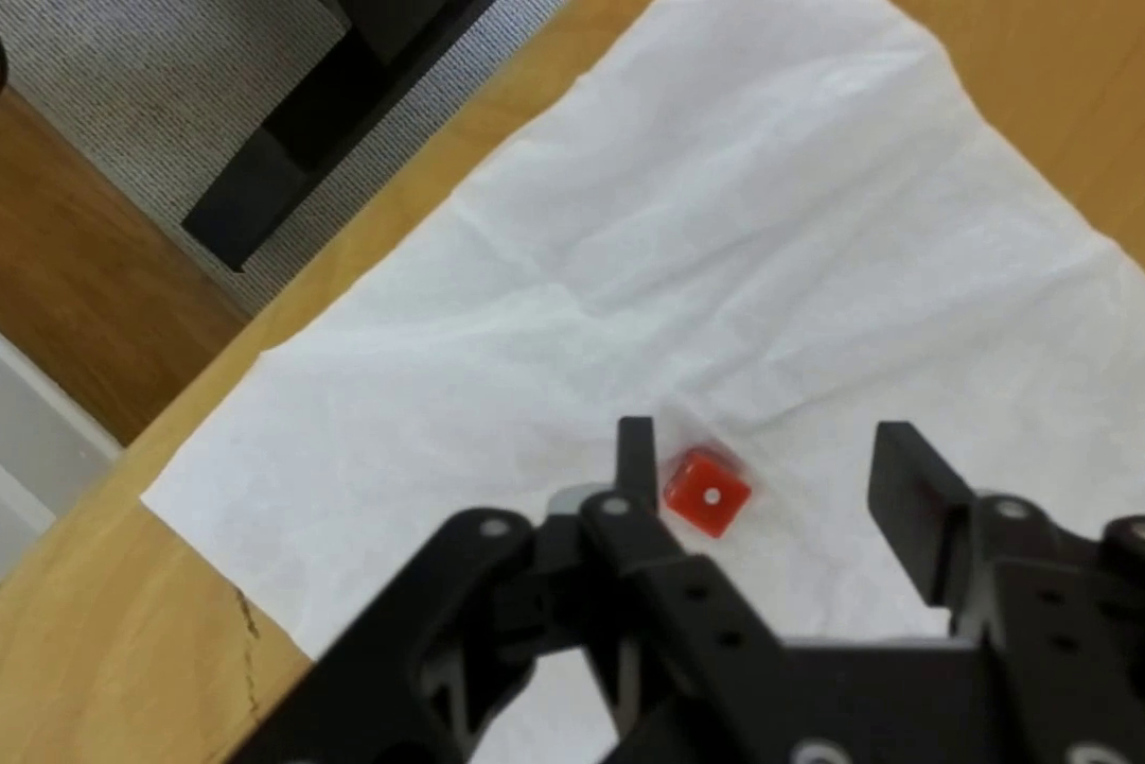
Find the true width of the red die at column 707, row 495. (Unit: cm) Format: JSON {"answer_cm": 2}
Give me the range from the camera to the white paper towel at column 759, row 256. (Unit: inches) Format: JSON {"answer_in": 7}
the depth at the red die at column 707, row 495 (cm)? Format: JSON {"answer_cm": 19}
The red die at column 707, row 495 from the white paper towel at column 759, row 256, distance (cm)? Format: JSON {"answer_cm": 6}
